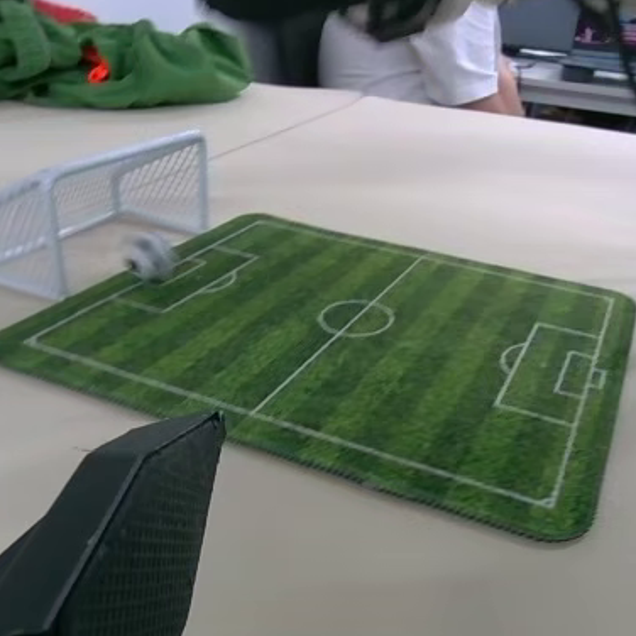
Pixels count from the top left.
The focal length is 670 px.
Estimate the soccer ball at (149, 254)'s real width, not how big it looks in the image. About 2.2cm across.
